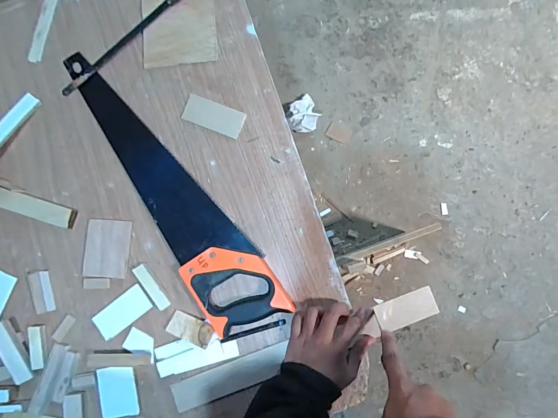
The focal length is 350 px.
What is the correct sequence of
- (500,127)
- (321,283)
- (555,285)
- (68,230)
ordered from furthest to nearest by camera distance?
(500,127), (555,285), (68,230), (321,283)

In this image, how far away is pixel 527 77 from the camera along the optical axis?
1.264m

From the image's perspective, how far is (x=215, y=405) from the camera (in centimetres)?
51.9

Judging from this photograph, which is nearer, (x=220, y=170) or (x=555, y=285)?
(x=220, y=170)

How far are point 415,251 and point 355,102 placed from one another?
1.981ft

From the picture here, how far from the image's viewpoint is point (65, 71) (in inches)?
24.23

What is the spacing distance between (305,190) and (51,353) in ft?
1.504

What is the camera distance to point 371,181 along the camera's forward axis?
4.204 ft

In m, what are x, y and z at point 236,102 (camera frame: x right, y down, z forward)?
(-0.064, -0.167, 0.570)

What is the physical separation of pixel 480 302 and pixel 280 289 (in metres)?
1.005

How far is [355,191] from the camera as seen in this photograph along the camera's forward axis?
1.282 m

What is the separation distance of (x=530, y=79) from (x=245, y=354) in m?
1.440

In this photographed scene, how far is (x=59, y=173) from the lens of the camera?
0.590 metres

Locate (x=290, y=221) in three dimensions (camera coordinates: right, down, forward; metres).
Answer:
(0.020, 0.020, 0.533)

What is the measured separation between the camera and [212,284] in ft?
1.676

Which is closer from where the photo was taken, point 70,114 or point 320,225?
point 320,225

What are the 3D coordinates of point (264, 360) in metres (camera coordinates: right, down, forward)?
(-0.020, 0.229, 0.510)

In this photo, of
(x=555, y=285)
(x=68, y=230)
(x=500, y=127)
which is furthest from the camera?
(x=500, y=127)

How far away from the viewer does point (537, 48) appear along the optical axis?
50.06 inches

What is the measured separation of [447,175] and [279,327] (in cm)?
100.0

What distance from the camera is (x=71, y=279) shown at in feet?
1.850

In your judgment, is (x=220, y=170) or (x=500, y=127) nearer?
(x=220, y=170)

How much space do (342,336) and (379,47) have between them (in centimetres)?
123.1
